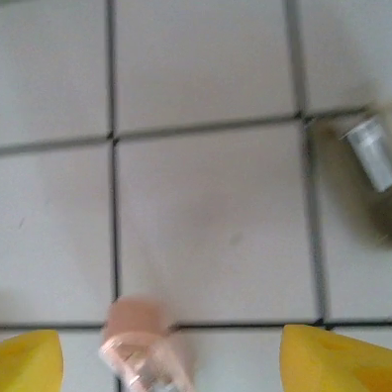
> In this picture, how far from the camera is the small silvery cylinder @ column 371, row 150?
about 19.2 centimeters
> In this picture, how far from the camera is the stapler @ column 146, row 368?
about 15.3 centimeters
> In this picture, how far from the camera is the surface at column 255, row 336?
about 18.7 centimeters
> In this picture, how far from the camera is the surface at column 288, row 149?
about 20.0 centimeters
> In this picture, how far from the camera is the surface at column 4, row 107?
about 22.5 centimeters
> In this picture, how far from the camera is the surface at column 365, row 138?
about 19.4 centimeters
